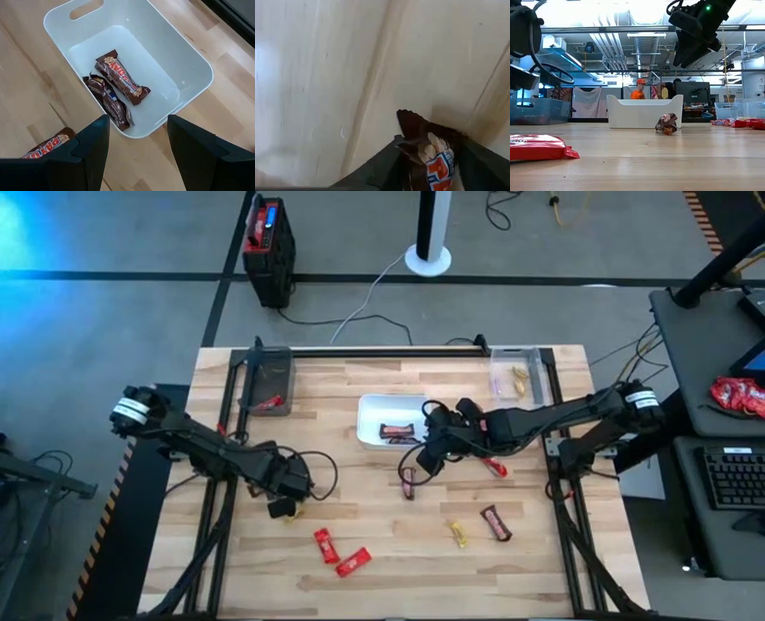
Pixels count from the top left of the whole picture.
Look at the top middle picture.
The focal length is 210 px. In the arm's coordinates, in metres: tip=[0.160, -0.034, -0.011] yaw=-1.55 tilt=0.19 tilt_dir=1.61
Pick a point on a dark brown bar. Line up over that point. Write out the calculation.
Dark brown bar: at (426, 173)
Spot straight below the gripper: (432, 144)
Gap right in the picture ≈ 0.000 m
Gap up in the picture ≈ 0.000 m
Picture right, in the arm's axes = (cos(yaw), sin(yaw)) = (cos(-1.55), sin(-1.55)) = (0.021, -1.000)
Picture up, in the arm's axes = (-sin(yaw), cos(yaw)) = (1.000, 0.021)
Move = gap right · picture right + gap up · picture up = 0.000 · (0.021, -1.000) + 0.000 · (1.000, 0.021) = (0.000, 0.000) m
New position = tip + move = (0.160, -0.034) + (0.000, 0.000) = (0.160, -0.034) m
Length of the move = √(0.000² + 0.000²) = 0.000 m
Lined up already (within 0.02 m)? 0.000 < 0.02, so yes
